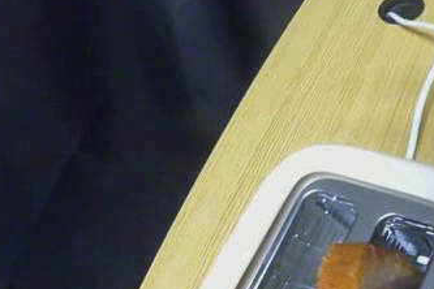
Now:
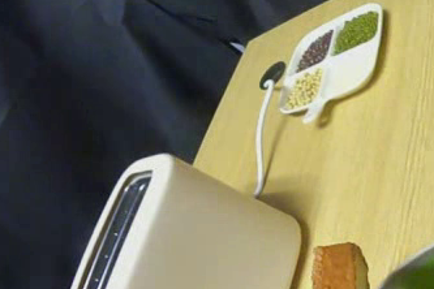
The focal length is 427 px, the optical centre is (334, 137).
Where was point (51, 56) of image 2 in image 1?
out of view
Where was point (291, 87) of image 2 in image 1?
out of view
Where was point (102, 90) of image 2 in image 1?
out of view
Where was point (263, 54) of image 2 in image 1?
out of view
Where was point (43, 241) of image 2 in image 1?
out of view
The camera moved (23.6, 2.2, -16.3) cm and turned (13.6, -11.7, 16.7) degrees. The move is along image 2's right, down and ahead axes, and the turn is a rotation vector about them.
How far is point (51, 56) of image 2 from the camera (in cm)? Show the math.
Same point in image 1: out of view, so can't triangulate
Estimated depth: about 82.3 cm
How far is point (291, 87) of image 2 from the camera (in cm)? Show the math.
Same point in image 1: out of view, so can't triangulate
Estimated depth: about 55.8 cm
